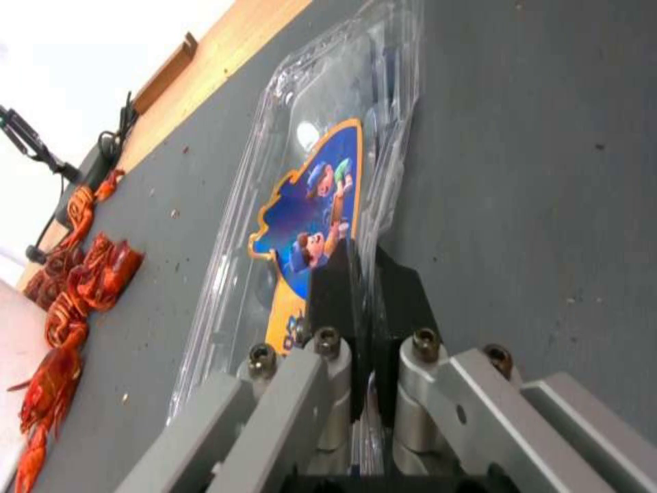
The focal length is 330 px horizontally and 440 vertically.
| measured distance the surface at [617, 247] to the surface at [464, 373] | 67 millimetres. |
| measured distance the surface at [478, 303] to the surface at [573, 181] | 46 millimetres. |
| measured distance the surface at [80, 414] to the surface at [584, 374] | 328 millimetres. |
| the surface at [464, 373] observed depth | 74 millimetres. |
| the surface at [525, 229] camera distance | 119 millimetres. |
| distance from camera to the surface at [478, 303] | 118 millimetres. |
